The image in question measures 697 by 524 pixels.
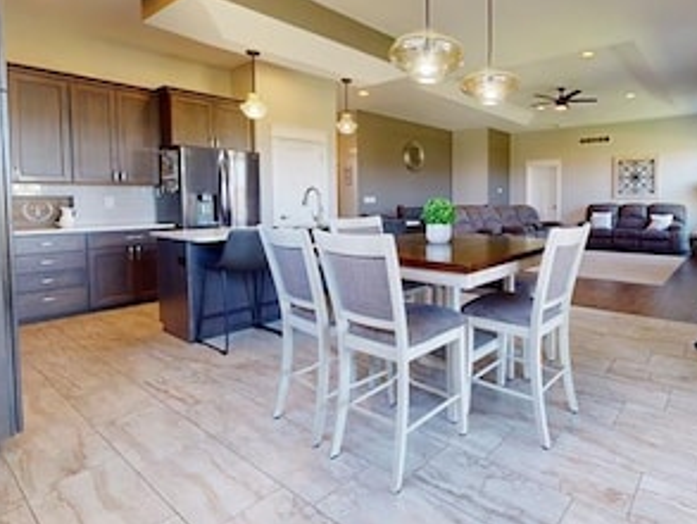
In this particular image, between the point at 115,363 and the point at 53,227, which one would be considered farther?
the point at 53,227

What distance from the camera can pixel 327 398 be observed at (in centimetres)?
226

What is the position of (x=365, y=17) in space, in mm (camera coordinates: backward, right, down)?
(-3841, 228, -2175)

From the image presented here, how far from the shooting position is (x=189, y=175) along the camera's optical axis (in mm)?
4952

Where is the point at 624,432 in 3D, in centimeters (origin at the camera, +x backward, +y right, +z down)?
(-184, 126, 76)

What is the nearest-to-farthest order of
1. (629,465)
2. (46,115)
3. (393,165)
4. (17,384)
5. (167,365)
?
(629,465) → (17,384) → (167,365) → (46,115) → (393,165)

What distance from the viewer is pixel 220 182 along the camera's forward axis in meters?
5.09

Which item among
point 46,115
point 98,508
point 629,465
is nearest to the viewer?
point 629,465

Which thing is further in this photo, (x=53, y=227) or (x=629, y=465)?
(x=53, y=227)

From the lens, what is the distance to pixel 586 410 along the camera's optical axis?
6.71 feet

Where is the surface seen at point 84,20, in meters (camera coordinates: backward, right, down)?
(-4.46, -2.12, -2.16)

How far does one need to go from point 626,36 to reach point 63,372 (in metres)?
5.19

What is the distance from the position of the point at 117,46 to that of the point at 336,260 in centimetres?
442

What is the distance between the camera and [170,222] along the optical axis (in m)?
5.48

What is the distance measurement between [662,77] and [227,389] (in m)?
6.04

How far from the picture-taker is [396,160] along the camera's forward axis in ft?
28.2

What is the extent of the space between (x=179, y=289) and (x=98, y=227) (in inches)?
63.8

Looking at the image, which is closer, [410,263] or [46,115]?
[410,263]

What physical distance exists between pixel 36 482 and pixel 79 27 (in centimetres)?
406

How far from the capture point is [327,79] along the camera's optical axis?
18.0ft

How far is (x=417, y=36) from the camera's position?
2.35 meters

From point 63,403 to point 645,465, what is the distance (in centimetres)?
282

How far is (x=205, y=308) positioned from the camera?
3.80m
